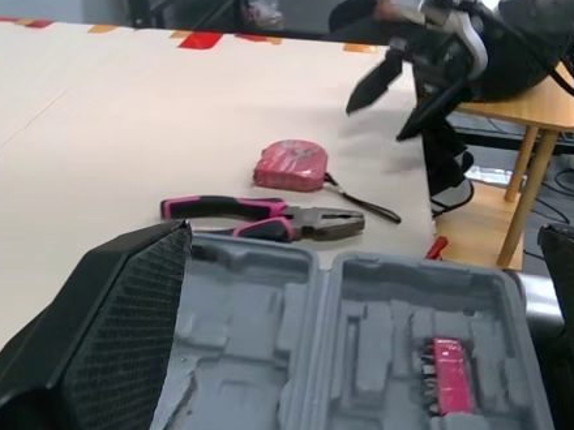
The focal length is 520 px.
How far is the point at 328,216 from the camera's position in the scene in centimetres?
39.5

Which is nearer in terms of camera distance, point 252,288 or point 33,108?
point 252,288

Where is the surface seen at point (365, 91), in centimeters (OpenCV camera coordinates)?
(8.0, -12.5, 51.4)

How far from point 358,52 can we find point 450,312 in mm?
448

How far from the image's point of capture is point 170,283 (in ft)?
0.308

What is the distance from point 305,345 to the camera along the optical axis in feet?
0.978

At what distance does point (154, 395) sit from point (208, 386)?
21.0cm

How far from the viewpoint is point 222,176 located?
17.73 inches

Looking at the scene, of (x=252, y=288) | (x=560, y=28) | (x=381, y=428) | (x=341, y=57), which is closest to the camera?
(x=381, y=428)

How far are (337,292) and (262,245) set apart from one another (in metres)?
0.064

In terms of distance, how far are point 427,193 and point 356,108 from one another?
0.443ft

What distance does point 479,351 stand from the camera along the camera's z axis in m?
0.298

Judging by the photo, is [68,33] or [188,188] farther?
[68,33]

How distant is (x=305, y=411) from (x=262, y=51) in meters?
0.518

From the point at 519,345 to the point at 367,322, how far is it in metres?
0.090

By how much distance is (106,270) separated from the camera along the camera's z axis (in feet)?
0.249

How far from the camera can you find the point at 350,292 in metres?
0.335

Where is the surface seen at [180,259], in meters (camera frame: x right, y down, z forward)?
(-0.020, 0.008, 0.100)

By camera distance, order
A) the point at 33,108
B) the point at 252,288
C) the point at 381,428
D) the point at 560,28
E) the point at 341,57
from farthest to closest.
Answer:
the point at 341,57 > the point at 33,108 > the point at 560,28 > the point at 252,288 > the point at 381,428

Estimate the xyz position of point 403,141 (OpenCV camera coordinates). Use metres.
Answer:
(0.113, -0.071, 0.491)

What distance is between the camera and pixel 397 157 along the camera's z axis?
47.2 centimetres

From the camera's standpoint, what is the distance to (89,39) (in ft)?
2.324

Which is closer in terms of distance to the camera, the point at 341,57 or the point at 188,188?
the point at 188,188
